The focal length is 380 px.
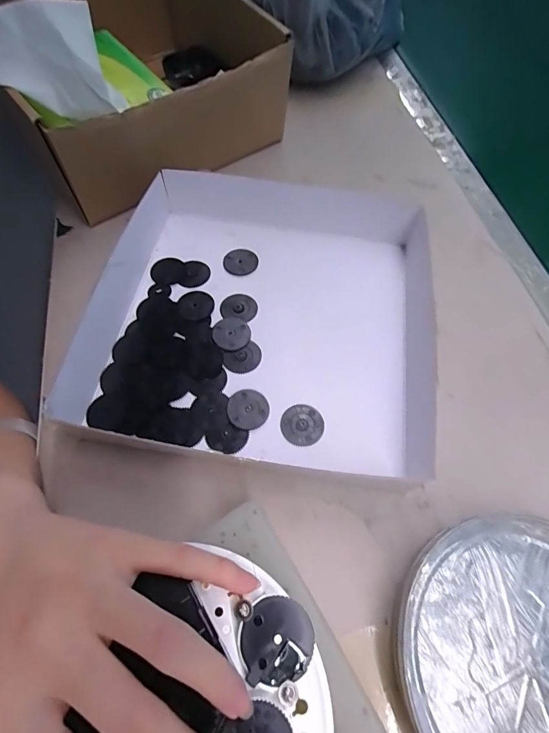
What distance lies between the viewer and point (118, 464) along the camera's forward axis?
0.231m

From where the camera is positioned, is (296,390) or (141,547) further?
(296,390)

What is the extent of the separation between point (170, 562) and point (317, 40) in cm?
45.5

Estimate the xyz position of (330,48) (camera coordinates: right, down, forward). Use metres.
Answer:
(0.056, -0.318, 0.382)

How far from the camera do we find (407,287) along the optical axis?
0.297 metres

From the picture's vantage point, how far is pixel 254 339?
0.271 m

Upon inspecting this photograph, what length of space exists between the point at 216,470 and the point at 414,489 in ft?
0.387

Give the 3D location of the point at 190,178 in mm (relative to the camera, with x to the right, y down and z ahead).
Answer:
(-66, -149, 303)

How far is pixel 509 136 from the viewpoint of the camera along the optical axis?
0.827 metres

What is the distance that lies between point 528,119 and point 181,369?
3.128 ft

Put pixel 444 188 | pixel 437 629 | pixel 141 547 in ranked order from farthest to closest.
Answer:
pixel 444 188 → pixel 437 629 → pixel 141 547

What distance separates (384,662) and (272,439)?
12.5cm

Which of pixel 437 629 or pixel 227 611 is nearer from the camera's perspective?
pixel 227 611

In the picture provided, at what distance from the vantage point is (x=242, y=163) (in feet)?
1.226

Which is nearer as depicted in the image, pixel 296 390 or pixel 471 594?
pixel 471 594

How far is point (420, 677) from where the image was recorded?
175 mm

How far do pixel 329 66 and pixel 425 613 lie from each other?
0.491 meters

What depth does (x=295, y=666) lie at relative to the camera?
149 mm

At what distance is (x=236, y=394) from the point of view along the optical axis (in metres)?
0.249

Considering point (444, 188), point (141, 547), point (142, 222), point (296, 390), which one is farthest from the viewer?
point (444, 188)

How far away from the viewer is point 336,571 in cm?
20.8

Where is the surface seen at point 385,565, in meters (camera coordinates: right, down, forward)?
(0.060, 0.109, 0.208)

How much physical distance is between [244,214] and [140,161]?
0.092 metres
